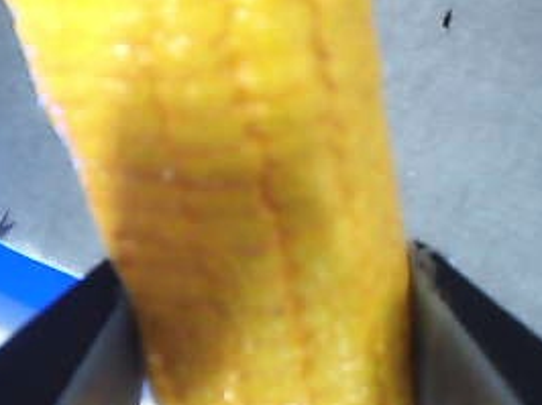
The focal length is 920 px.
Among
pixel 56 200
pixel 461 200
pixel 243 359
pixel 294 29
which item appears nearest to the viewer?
pixel 294 29

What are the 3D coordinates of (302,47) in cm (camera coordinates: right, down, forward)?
(0.4, -2.0, 11.9)

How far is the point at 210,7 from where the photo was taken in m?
0.11

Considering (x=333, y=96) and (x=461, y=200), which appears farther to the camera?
(x=461, y=200)

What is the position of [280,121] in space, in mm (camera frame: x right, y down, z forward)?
(1, -11, 122)

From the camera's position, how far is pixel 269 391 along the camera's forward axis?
5.54 inches

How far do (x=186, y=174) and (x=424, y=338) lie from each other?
0.153 ft

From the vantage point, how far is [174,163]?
125 mm

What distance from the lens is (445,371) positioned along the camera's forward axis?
0.440ft

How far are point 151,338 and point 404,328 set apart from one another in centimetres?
3.9

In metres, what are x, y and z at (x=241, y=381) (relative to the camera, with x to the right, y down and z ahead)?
(-0.004, 0.026, 0.141)

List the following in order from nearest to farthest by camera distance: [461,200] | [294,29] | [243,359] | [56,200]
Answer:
1. [294,29]
2. [243,359]
3. [461,200]
4. [56,200]

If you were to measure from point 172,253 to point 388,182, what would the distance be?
0.114 feet

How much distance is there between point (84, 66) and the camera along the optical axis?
0.395 ft

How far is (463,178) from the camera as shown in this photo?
0.967 feet

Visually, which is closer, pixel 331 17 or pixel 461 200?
pixel 331 17

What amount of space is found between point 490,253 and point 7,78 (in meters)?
0.17

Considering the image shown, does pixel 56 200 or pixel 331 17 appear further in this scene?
pixel 56 200

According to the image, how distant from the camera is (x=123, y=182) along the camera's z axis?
0.13m

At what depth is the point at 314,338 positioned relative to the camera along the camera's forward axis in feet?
0.45

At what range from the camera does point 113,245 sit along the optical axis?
0.14 meters

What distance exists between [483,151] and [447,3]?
1.93 inches

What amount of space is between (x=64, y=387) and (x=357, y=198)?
0.05 metres
